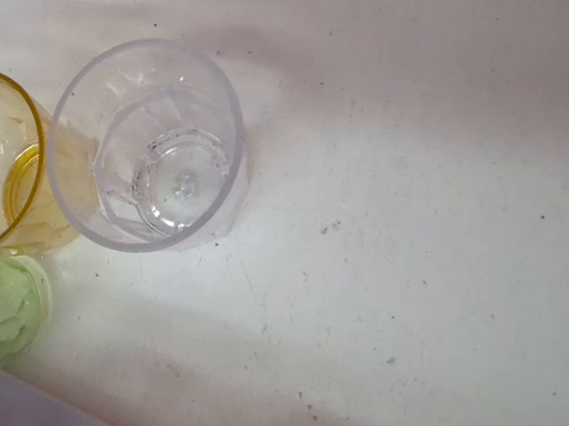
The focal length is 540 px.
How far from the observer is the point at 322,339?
28.8 centimetres

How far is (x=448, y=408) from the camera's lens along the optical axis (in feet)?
0.927

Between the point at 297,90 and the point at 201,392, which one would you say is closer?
the point at 201,392

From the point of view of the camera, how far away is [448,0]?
315mm

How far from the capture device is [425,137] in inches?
11.94

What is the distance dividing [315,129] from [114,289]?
13.7 cm

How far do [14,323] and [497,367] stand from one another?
8.90 inches

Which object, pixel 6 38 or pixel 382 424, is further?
pixel 6 38

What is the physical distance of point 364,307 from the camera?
0.953ft

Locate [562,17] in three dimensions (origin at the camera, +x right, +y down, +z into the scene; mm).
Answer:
(120, -85, 311)

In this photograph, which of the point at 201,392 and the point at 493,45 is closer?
the point at 201,392

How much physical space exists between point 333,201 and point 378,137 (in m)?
0.037

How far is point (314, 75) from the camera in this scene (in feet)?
1.022

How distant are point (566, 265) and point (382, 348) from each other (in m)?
0.082

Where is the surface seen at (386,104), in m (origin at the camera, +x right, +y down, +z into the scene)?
(0.046, -0.051, 0.307)

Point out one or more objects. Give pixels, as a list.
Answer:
- clear glass (148, 145)

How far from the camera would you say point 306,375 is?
0.286 m

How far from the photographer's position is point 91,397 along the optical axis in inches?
11.26
